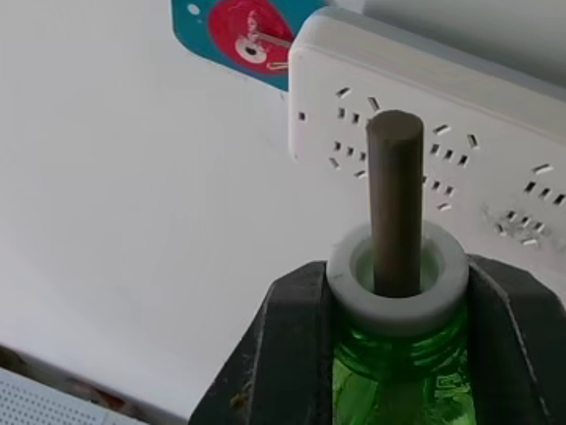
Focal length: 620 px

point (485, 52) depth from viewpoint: 23.1 cm
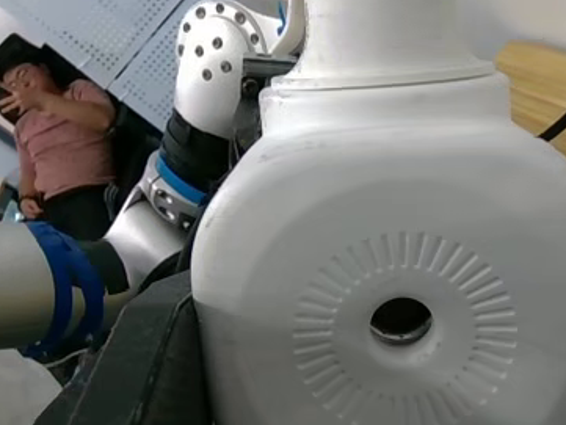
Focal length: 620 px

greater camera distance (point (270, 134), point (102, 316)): point (102, 316)
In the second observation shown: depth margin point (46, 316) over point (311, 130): 23.8 cm
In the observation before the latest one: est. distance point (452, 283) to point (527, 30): 16.4 cm
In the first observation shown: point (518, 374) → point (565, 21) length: 17.9 cm
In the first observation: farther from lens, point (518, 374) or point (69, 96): point (69, 96)
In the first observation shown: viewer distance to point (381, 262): 8.6 cm
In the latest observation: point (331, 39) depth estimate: 8.3 cm
